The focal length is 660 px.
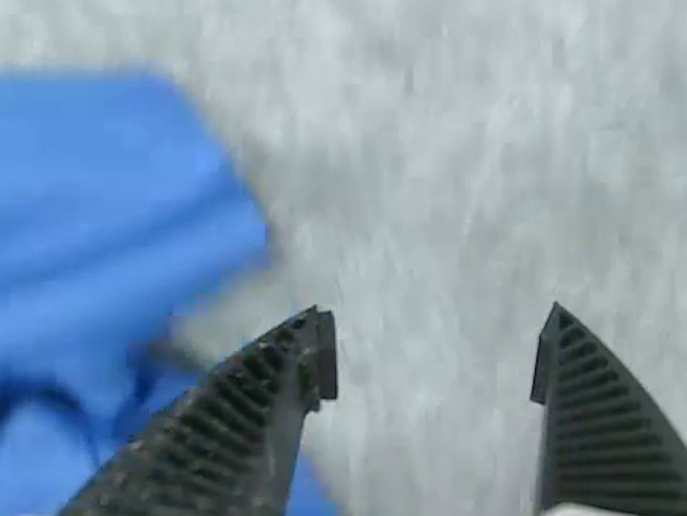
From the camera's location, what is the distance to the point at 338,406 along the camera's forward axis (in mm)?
209

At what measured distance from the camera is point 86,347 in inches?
7.22

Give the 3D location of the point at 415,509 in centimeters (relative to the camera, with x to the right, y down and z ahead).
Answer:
(2.3, 8.1, 21.5)

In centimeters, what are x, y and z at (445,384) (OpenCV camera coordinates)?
(3.3, 4.1, 21.4)

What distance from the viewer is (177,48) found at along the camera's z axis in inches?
7.58

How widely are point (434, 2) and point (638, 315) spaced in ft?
0.418

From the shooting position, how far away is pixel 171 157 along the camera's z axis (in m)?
0.181

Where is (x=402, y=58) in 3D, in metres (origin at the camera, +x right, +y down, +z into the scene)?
(0.018, -0.062, 0.203)

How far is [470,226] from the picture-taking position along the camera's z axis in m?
0.214

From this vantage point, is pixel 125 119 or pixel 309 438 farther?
pixel 309 438

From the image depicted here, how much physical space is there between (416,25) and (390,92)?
2.2 cm

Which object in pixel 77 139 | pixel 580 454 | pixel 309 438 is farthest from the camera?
pixel 309 438

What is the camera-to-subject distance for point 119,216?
0.582 ft

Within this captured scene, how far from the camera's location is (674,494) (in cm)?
8.3

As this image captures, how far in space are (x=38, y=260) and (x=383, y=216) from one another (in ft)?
0.321

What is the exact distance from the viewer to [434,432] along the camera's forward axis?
214 mm

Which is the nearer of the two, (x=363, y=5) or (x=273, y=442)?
(x=273, y=442)

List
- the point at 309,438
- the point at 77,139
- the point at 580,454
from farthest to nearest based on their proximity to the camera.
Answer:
the point at 309,438, the point at 77,139, the point at 580,454

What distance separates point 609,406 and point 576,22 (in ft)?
0.513

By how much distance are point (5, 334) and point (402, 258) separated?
0.113m

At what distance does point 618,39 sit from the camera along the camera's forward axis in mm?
217

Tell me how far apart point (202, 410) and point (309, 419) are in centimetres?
10.7
